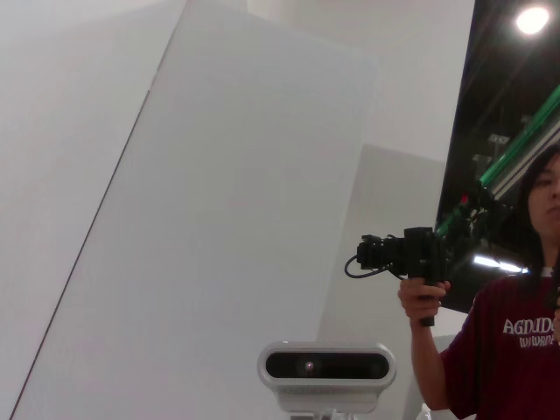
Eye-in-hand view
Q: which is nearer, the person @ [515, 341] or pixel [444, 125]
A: The person @ [515, 341]
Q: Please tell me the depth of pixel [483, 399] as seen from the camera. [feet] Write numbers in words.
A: Four feet
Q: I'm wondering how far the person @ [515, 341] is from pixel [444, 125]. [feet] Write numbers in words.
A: Four feet
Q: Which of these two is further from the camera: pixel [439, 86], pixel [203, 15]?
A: Pixel [439, 86]
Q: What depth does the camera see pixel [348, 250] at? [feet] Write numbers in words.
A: Six feet
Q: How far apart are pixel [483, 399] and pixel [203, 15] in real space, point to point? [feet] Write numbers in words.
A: Three feet
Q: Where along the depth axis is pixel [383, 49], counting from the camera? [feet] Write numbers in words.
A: Seven feet
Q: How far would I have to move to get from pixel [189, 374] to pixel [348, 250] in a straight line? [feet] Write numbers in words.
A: Four feet
